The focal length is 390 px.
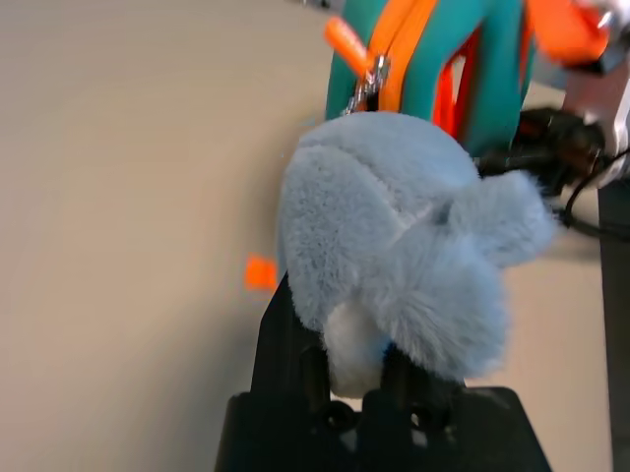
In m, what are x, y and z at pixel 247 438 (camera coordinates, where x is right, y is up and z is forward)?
(-0.011, -0.031, 0.060)

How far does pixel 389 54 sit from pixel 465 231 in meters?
0.144

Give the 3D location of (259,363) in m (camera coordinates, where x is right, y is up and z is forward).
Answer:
(-0.012, -0.026, 0.081)

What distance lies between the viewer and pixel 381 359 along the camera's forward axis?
3.20 inches

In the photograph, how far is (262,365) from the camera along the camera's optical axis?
0.265ft

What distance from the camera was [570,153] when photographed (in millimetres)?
269

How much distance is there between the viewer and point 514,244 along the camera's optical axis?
0.070 m

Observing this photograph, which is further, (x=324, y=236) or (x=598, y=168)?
(x=598, y=168)

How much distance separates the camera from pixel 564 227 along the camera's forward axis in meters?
0.418

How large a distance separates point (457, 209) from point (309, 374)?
0.143 feet

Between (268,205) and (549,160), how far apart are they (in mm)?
232

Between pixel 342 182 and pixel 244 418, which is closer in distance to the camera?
pixel 244 418

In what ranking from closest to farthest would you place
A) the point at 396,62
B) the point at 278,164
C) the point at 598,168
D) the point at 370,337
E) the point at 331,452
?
1. the point at 331,452
2. the point at 370,337
3. the point at 396,62
4. the point at 598,168
5. the point at 278,164

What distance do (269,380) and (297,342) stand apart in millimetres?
11

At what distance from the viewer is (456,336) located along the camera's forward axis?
0.067 metres

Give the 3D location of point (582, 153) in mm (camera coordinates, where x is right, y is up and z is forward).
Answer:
(183, 59, 266)

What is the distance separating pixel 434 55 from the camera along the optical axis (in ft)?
0.604

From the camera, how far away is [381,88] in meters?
0.189

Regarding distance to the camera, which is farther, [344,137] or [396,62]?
[396,62]

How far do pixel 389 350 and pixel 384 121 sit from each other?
0.056 meters

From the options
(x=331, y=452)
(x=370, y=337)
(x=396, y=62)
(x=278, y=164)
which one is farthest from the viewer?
(x=278, y=164)

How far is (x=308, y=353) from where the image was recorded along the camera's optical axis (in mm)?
83
